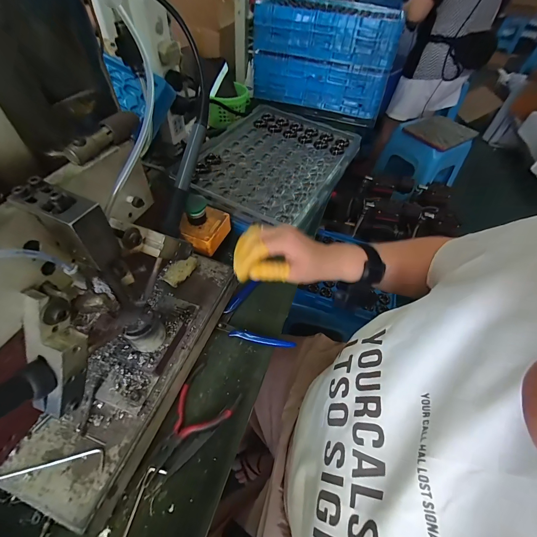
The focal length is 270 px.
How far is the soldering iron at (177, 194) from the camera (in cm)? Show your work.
Opposite edges: (201, 62), (146, 302)
Actual size across the line of sight ≈ 23.0 cm
Size in the image = √((201 − 146)² + (302 − 62)²) = 246 px
Depth = focal length × actual size / size in the image = 270 × 23.0 / 246 = 25.2 cm
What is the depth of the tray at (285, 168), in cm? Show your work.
Opposite edges: (203, 146), (332, 190)
Actual size across the line of sight ≈ 28.7 cm
Size in the image = √((332 − 203)² + (190 − 146)²) = 136 px
Depth = focal length × actual size / size in the image = 270 × 28.7 / 136 = 57.0 cm
